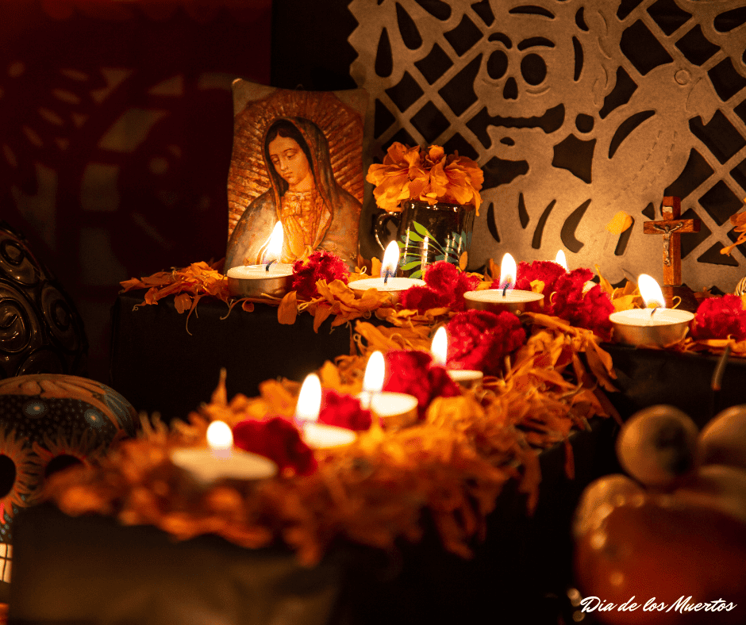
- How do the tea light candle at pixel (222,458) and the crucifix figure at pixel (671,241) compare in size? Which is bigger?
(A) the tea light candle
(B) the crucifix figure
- (B) the crucifix figure
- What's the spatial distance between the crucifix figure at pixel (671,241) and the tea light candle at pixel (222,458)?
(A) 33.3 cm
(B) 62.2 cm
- (A) 33.3 cm
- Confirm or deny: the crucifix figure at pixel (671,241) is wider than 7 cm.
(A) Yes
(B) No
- (B) No
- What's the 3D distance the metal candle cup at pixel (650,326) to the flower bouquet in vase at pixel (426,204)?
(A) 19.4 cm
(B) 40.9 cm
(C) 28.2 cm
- (A) 19.4 cm
